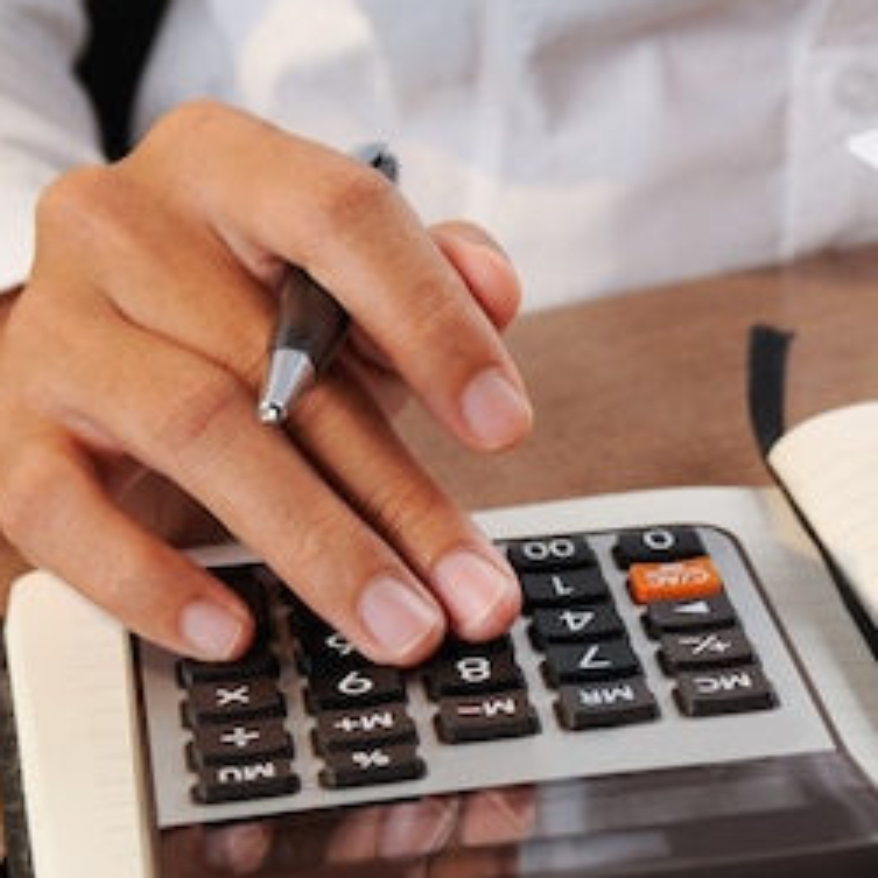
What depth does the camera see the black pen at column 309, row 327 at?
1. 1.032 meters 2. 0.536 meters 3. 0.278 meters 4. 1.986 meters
2. 0.536 meters

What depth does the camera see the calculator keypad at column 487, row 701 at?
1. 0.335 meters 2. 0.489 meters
2. 0.489 meters

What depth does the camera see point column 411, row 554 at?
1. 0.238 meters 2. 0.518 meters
2. 0.518 meters

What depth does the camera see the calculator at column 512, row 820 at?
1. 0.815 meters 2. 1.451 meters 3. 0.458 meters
3. 0.458 meters

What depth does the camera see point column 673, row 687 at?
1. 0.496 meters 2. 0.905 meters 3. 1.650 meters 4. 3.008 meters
1. 0.496 meters

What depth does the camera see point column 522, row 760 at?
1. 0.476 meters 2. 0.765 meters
1. 0.476 meters

